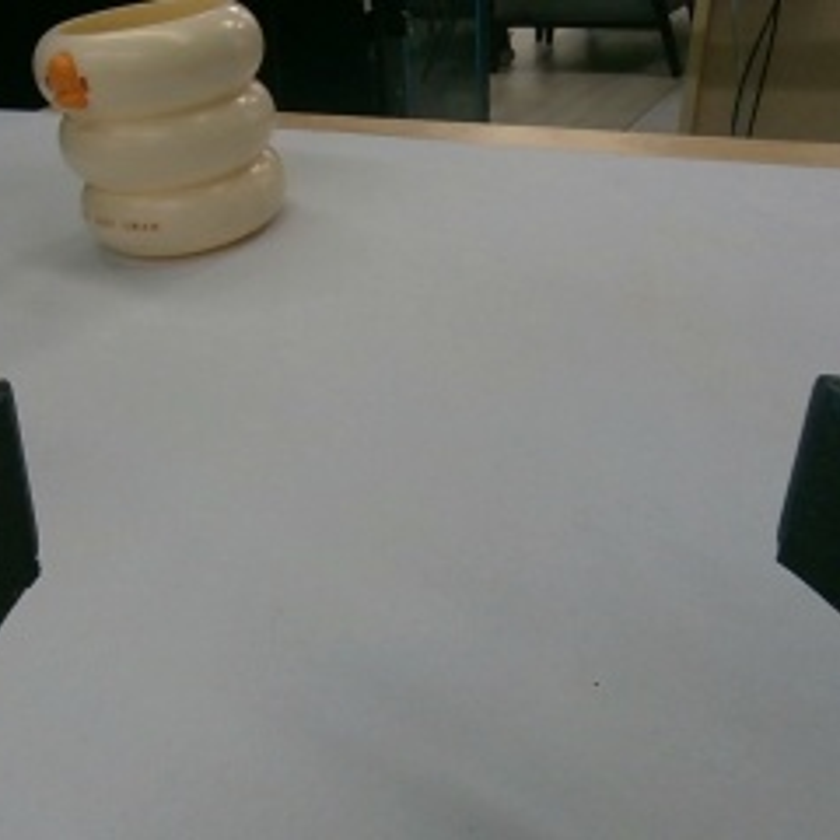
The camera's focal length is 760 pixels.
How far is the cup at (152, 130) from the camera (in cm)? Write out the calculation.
True size: about 9.8 cm
Edges: (60, 146), (274, 111)
Size in the image = sqrt((274 - 60)^2 + (146 - 111)^2) = 217 px
Depth = focal length * true size / size in the image = 760 * 9.8 / 217 = 34.3 cm
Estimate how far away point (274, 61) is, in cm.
153.2
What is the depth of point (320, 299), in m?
0.31
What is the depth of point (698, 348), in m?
0.25
